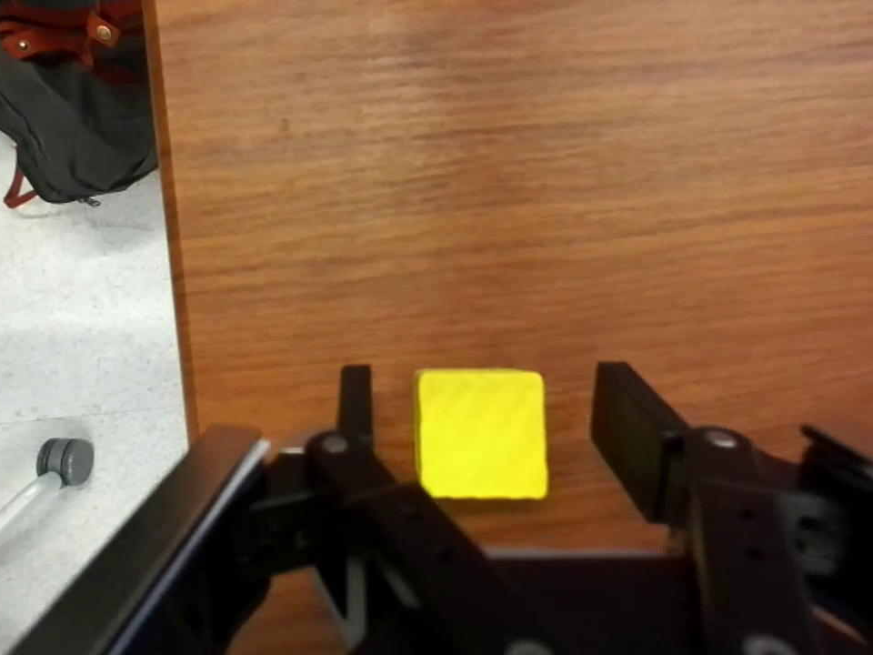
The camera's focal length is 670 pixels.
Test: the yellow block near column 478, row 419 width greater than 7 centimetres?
no

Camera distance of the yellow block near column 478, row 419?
roughly 15.9 centimetres

